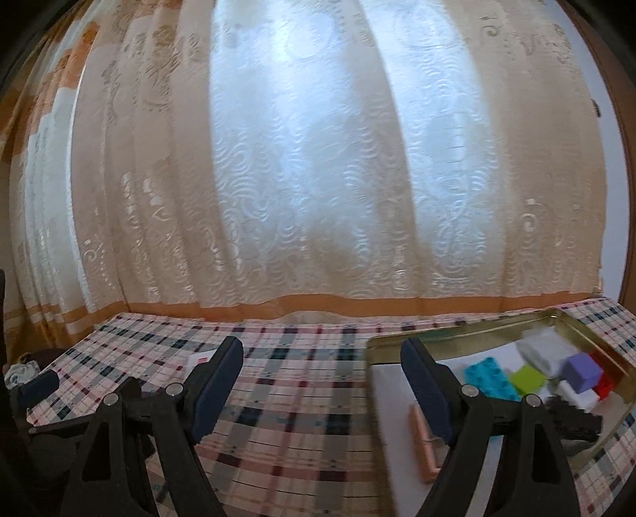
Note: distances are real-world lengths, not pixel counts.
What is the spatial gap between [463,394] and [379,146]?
0.929 feet

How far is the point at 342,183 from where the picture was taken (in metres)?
0.310

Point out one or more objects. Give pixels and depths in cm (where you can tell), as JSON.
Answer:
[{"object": "teal studded brick", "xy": [491, 379], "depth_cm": 15.0}, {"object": "purple cube", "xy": [582, 372]}, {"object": "lime green block", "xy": [528, 377]}, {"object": "white box", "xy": [542, 350]}, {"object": "tin tray", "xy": [456, 332], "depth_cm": 23.5}, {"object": "red block", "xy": [604, 383]}]

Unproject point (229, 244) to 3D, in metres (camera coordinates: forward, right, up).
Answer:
(0.344, -0.135, 0.044)

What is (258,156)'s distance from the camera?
30.9cm

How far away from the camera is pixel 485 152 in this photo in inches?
9.66

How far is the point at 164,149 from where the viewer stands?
315 millimetres

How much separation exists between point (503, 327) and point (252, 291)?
35.8cm

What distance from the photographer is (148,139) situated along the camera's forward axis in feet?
0.984

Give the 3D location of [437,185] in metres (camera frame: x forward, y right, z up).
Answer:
(0.286, 0.157, 0.120)

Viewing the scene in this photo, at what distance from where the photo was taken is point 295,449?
0.538 ft

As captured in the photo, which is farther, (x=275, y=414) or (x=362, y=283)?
(x=362, y=283)

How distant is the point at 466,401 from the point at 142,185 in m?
0.500

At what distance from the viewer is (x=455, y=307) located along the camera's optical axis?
34.3cm

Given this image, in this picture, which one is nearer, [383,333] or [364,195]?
[364,195]

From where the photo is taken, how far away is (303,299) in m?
0.391

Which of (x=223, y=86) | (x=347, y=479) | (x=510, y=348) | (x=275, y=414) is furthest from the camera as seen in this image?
(x=223, y=86)

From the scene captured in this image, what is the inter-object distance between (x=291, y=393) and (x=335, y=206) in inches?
9.57
